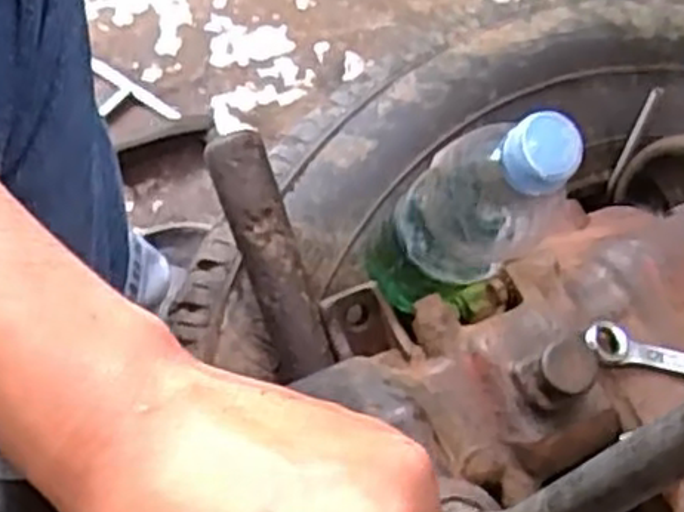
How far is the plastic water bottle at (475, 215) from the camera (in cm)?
53.2
